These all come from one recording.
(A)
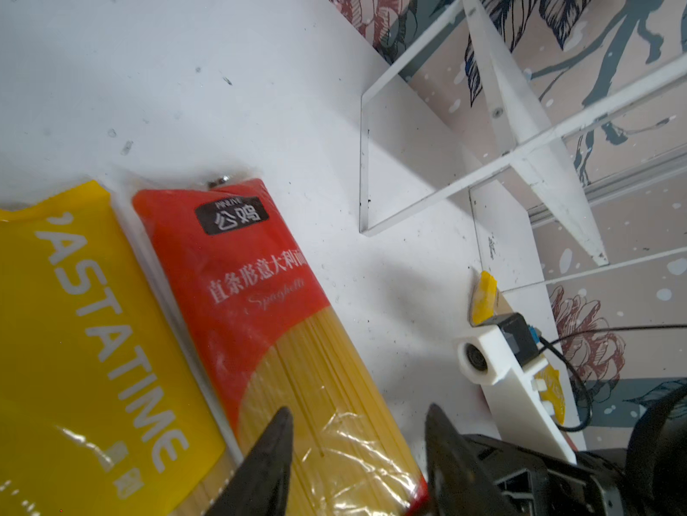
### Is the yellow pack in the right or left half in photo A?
Left.

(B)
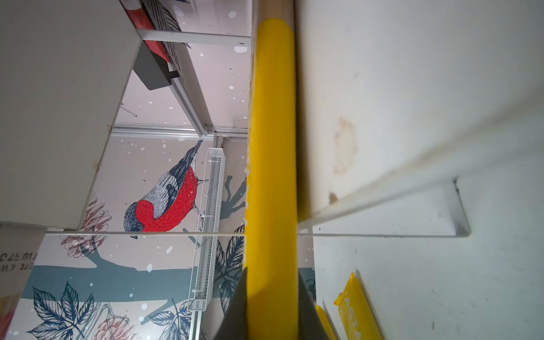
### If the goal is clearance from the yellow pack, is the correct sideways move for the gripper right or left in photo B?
Left.

